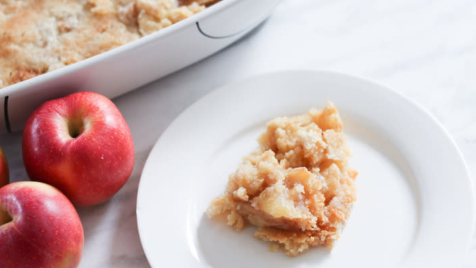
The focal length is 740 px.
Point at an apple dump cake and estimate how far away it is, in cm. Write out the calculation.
Position in the image: (293, 183)
Edge pixels: (255, 236), (340, 119)
Span in the image = sqrt((340 - 255)^2 + (236 - 119)^2) = 145 px
Physical span ≈ 8.9 cm
Depth = focal length * physical span / span in the image = 740 * 8.9 / 145 = 45.4 cm
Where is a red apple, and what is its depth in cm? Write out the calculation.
Position in the image: (79, 147)
Edge pixels: (31, 113), (126, 181)
Span in the image = sqrt((126 - 31)^2 + (181 - 113)^2) = 117 px
Physical span ≈ 7.2 cm
Depth = focal length * physical span / span in the image = 740 * 7.2 / 117 = 45.5 cm
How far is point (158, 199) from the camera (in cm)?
46.9
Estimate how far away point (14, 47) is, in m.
0.50
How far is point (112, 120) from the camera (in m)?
0.47
